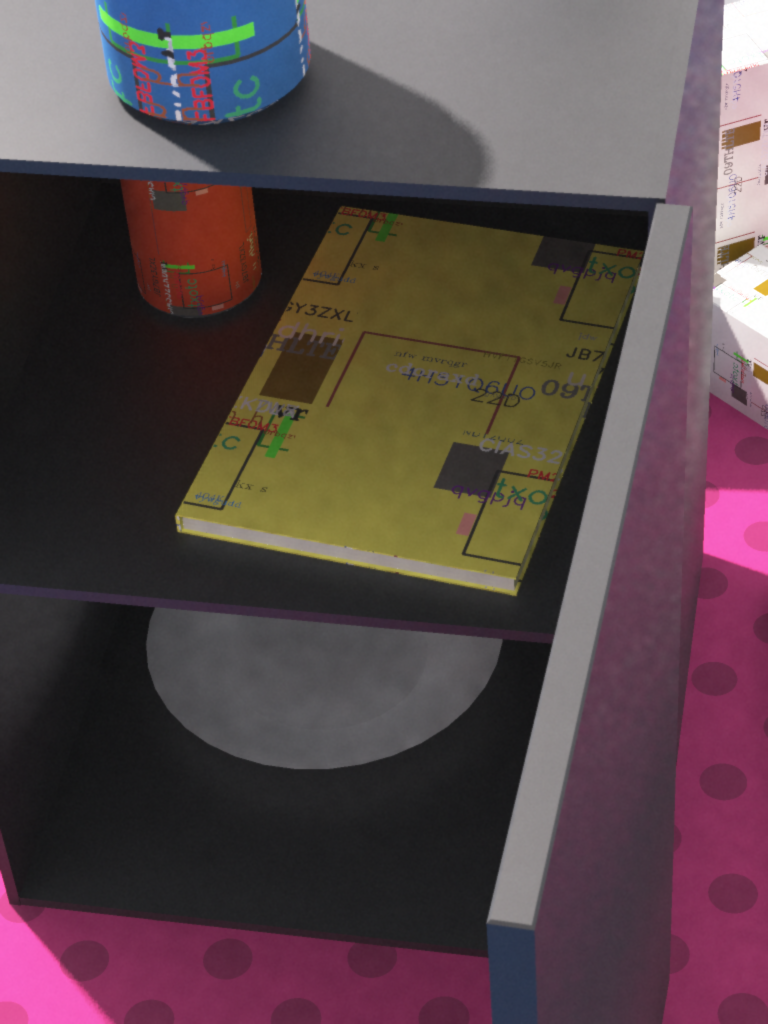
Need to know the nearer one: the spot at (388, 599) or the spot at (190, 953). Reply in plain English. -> Of the spot at (388, 599) and the spot at (190, 953), the camera is closer to the spot at (388, 599).
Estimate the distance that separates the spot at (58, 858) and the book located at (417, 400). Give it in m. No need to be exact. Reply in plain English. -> In the real scene, the spot at (58, 858) and the book located at (417, 400) are separated by 0.3 metres, point to point.
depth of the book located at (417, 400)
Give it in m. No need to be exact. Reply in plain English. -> The book located at (417, 400) appears at a camera distance of 1.2 metres.
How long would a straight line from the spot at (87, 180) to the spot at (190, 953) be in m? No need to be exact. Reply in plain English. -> The direct distance between the spot at (87, 180) and the spot at (190, 953) works out to 0.4 metres.
